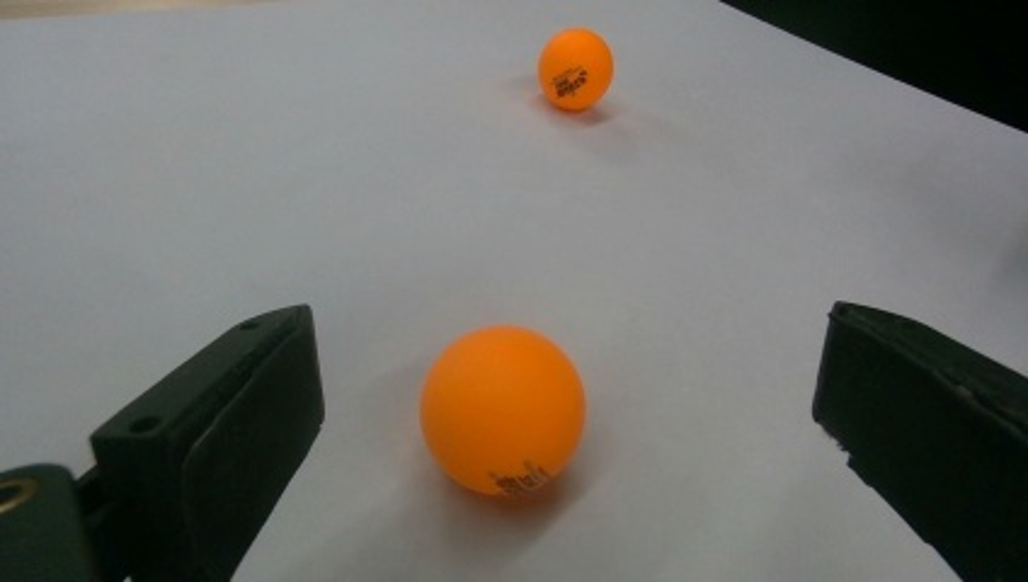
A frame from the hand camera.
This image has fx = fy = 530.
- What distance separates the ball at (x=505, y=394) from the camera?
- 11.4 centimeters from the camera.
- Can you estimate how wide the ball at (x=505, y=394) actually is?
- Maybe 3.8 centimeters.
